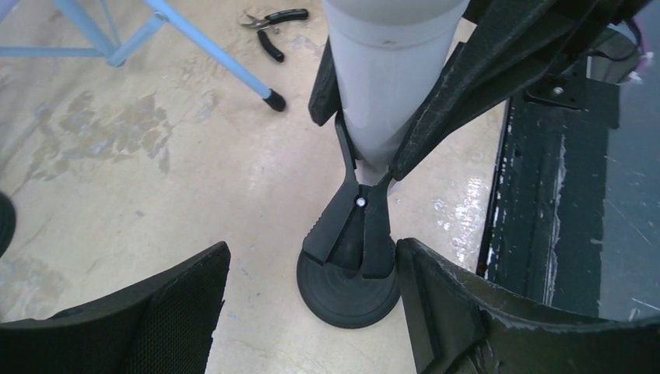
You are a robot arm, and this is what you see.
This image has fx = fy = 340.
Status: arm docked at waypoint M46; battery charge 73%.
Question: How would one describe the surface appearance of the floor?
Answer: The floor is pale beige with patches of small, mottled speckles.

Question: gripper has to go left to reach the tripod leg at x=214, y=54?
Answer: Yes

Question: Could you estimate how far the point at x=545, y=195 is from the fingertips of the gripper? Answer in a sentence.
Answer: The point at x=545, y=195 is 32.6 cm away.

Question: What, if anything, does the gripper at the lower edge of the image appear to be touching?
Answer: Its right finger appears to be touching a black forked piece.

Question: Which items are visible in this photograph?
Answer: White tapered cylinder, black forked piece, black disc, pliers, pale blue legs, black gripper fingers

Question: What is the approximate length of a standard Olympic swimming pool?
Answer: 50 metres

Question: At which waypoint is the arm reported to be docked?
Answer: Waypoint M46

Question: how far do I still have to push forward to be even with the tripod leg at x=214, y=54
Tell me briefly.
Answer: Approx. 25.1 cm.

